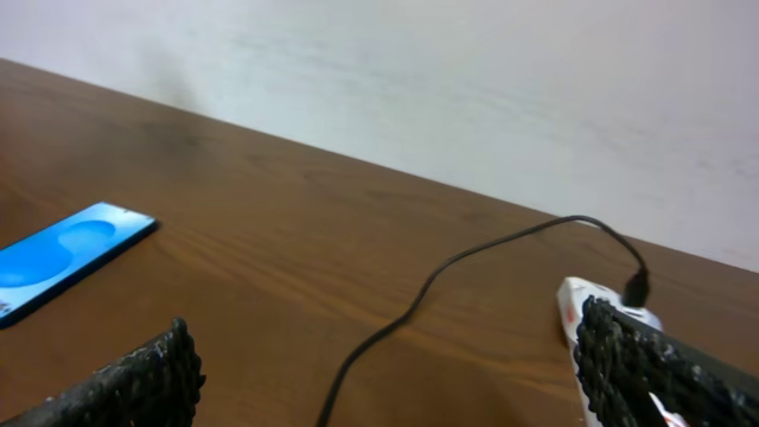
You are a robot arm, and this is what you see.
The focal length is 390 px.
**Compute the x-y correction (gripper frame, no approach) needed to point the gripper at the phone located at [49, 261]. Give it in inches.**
Left by 11.0 inches, then down by 4.0 inches.

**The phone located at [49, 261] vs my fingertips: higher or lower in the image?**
Higher.

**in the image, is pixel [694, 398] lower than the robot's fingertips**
Yes.

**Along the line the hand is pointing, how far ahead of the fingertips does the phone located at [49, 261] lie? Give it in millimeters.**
203 millimeters.

